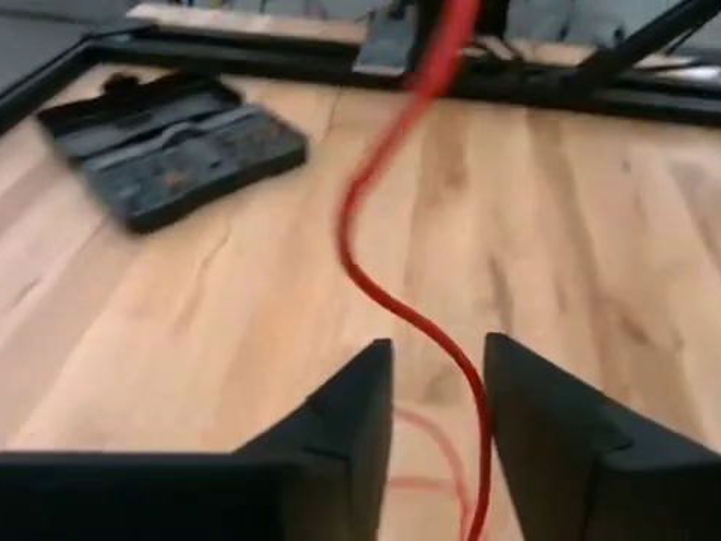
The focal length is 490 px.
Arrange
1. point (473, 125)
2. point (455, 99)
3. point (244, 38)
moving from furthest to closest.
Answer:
point (244, 38), point (455, 99), point (473, 125)

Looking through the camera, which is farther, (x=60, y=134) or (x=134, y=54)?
(x=134, y=54)

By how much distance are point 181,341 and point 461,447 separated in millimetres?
169

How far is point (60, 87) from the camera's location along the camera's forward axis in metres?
0.494

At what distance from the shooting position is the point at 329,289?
1.043 feet

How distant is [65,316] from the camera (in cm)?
30.2

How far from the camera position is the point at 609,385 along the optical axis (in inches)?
10.49

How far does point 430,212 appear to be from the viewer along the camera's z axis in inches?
14.69

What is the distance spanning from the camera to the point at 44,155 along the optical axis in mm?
421

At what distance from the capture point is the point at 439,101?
0.500 metres

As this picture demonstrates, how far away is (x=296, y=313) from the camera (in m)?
0.305

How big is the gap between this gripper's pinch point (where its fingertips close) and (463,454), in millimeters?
155

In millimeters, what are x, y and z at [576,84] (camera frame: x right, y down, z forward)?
(217, -187, 476)

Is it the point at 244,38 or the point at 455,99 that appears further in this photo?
the point at 244,38

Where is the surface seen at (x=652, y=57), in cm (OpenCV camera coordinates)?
(36.8, -26.8, 58.6)

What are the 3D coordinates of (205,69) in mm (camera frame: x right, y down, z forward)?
(-164, -212, 527)

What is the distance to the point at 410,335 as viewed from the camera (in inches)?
11.50

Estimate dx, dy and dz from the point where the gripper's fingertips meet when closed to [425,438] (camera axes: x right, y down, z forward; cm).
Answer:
(1.6, 6.6, 13.8)

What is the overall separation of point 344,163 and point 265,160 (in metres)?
0.069

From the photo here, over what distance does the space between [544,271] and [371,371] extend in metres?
0.278

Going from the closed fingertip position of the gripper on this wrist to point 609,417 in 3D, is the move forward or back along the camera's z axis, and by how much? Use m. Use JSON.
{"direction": "back", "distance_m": 0.044}

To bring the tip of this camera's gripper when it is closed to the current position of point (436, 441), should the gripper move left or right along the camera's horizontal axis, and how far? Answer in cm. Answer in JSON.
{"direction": "right", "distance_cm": 2.1}

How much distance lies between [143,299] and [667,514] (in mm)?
313

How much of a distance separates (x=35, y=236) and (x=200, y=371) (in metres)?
0.176

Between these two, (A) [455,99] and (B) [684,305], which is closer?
(B) [684,305]

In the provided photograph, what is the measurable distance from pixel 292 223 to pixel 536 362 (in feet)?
0.963

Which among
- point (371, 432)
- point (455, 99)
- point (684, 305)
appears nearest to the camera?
point (371, 432)
